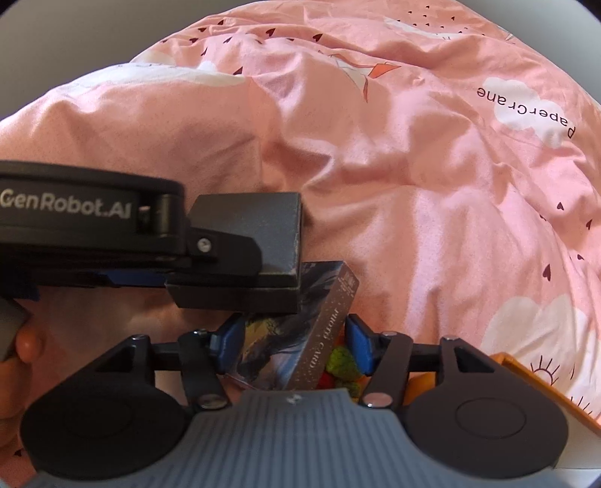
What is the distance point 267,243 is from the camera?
0.13 m

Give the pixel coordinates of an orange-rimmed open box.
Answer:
[538,383]

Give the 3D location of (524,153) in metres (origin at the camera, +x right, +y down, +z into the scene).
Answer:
(0.308, -0.134, 0.267)

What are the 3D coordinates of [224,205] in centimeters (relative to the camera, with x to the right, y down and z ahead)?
(-3.9, -2.6, 15.0)

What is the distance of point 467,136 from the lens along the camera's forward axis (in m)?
0.24

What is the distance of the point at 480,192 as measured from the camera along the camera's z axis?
214 millimetres

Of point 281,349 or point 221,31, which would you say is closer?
point 281,349

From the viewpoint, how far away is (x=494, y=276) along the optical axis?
167 mm

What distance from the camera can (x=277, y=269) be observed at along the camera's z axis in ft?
0.38

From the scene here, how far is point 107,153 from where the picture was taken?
0.14 metres

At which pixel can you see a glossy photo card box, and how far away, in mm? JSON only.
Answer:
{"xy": [297, 345], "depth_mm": 123}

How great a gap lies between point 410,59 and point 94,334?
18.99 inches

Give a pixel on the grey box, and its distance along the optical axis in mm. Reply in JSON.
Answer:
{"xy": [263, 225], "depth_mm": 135}

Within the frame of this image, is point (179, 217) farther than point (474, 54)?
No

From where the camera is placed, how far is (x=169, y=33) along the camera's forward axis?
0.88 m

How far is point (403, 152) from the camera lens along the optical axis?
0.686 feet

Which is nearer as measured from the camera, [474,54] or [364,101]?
[364,101]

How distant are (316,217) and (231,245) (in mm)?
98

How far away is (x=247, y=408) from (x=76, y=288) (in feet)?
0.49

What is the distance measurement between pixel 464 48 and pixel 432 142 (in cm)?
27.3
